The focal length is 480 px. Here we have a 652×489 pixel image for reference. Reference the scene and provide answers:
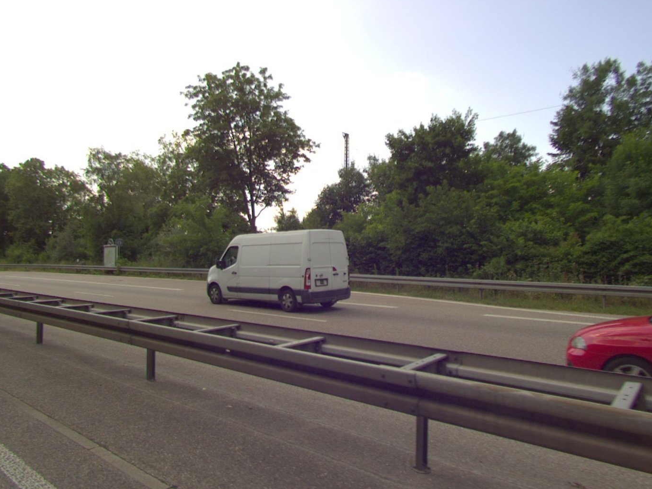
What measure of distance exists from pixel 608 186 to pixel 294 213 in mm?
31289

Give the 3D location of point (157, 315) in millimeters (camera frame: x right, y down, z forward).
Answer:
(-5127, 2097, 14340)

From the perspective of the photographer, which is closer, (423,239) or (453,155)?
(423,239)

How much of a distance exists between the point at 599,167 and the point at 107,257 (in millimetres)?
37988

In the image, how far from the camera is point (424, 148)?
111 ft

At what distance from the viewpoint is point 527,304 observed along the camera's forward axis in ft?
51.2

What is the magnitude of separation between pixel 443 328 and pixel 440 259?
9164mm

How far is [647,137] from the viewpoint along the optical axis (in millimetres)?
30613

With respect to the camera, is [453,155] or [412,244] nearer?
[412,244]

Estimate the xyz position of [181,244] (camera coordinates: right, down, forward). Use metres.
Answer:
(-10.46, 0.00, 34.34)

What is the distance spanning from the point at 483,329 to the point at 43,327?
433 inches

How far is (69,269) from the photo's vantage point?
45.2 m

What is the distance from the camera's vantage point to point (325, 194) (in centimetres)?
5217

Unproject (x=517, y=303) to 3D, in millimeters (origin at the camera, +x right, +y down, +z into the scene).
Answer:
(6367, 1918, 15900)

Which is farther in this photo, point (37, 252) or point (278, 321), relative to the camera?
point (37, 252)

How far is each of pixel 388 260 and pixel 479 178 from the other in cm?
2205

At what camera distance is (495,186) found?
30.8 m

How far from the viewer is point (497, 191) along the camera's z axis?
3138 cm

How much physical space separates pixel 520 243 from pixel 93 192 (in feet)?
139

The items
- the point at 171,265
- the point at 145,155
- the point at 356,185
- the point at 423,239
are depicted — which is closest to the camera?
the point at 423,239

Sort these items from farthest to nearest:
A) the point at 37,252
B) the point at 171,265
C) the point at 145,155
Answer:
the point at 145,155 > the point at 37,252 > the point at 171,265

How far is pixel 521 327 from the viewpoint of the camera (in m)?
11.3

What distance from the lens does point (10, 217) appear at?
64.6 m
